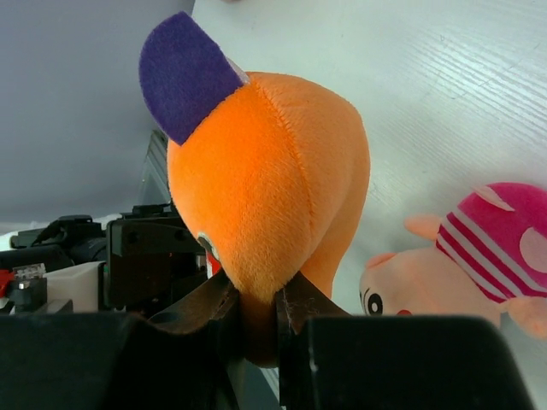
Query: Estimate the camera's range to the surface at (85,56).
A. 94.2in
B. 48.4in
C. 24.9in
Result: C
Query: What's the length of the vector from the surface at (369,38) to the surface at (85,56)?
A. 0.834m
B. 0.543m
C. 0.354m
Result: B
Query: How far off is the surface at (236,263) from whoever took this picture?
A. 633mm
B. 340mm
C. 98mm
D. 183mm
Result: C
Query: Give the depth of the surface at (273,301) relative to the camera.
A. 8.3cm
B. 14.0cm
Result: A
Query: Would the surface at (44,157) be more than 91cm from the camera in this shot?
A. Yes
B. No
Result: B
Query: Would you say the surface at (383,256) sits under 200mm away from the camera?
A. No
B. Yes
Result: A
